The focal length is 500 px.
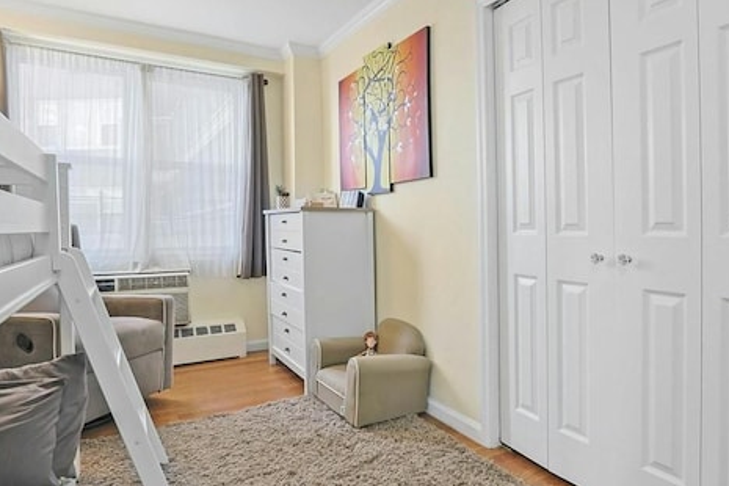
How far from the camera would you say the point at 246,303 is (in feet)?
13.9

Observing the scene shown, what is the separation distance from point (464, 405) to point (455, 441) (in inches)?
7.5

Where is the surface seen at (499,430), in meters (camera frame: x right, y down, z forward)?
(0.64, 0.88, 2.28)

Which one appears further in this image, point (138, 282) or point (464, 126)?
point (138, 282)

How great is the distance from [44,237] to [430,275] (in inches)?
67.8

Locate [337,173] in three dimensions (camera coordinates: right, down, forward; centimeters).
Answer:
(-19, -53, 384)

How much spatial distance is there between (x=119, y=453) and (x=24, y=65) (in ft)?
8.83

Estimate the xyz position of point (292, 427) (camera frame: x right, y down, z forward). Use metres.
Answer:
(-0.35, 0.93, 2.56)

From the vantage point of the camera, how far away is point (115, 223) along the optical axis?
12.5ft

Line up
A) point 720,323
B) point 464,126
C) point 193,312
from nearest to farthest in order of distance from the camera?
point 720,323, point 464,126, point 193,312

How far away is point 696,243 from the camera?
1.43 metres

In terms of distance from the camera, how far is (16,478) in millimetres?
1245

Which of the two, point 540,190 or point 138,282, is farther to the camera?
point 138,282

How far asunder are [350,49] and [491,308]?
2253 mm

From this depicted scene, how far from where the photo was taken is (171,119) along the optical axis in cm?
398

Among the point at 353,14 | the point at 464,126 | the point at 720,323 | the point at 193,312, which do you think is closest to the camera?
the point at 720,323

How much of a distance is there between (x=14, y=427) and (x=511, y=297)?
1787mm

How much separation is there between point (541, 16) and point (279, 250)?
2.27m

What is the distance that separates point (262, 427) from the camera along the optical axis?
2.59 meters

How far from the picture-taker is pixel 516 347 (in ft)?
7.21

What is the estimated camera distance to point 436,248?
2.65 meters

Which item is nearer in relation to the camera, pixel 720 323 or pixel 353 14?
pixel 720 323

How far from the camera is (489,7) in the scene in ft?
7.30
